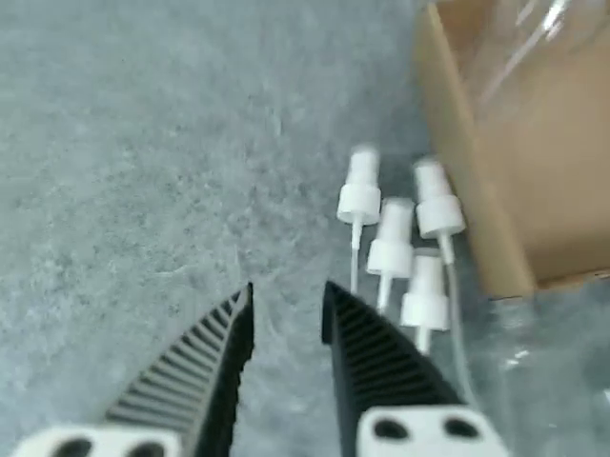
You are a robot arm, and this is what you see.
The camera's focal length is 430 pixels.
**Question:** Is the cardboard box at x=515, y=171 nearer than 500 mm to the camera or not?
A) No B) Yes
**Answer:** B

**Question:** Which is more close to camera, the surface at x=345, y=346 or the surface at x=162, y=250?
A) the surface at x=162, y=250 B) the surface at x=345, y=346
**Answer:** B

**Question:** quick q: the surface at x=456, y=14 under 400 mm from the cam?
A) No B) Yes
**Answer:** B

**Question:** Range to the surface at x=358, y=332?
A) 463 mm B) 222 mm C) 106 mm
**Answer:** C

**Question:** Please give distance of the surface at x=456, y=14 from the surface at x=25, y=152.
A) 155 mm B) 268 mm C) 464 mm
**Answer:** B

